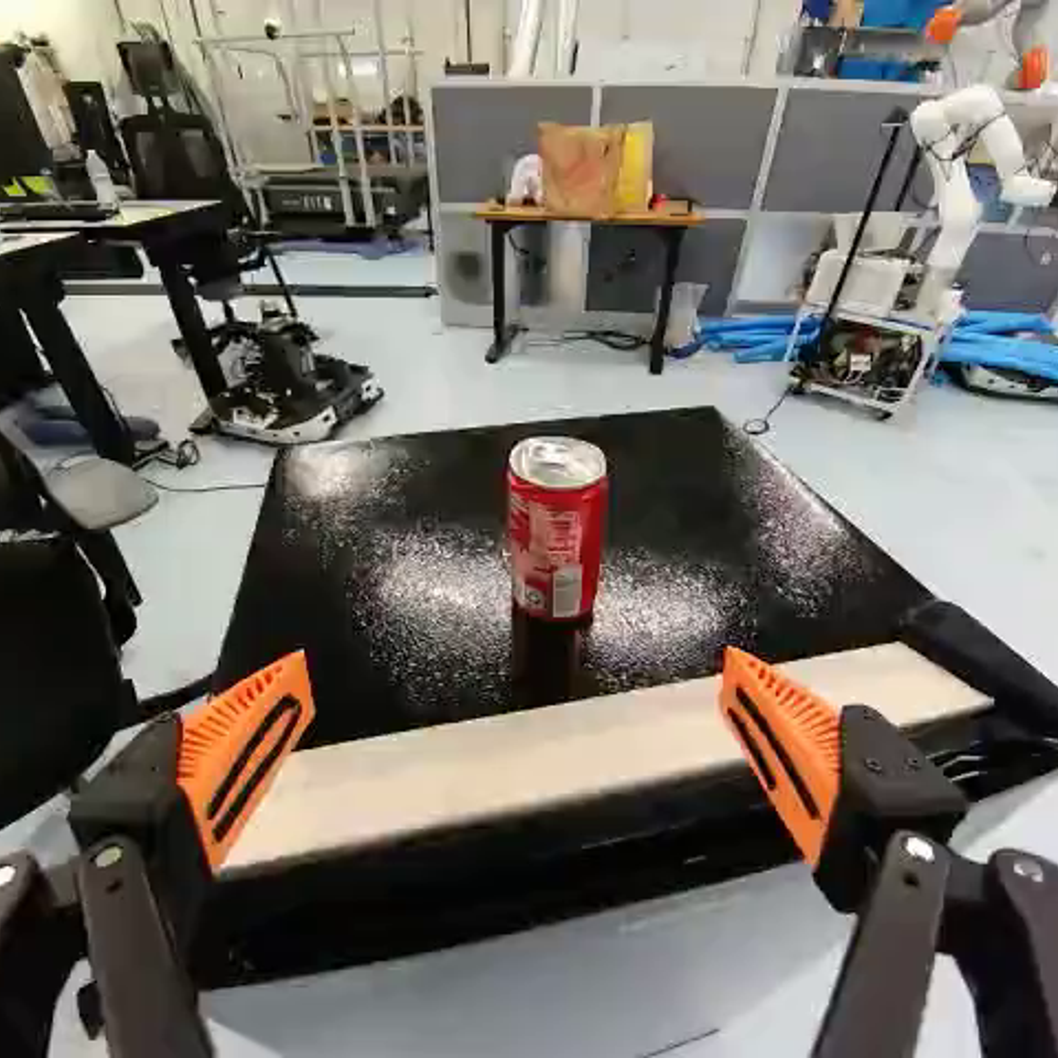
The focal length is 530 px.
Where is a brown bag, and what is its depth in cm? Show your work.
Position in the image: (578, 155)
Opposite edges: (544, 168), (619, 171)
Apparent span = √((619 - 544)² + (171 - 168)²) = 75 px
Actual span ≈ 30.7 cm
Depth = focal length × actual span / apparent span = 530 × 30.7 / 75 = 216.9 cm
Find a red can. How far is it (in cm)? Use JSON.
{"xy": [554, 472], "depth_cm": 29.0}
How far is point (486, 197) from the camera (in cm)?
281.7
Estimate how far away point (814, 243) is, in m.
2.765
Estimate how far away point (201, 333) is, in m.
2.103
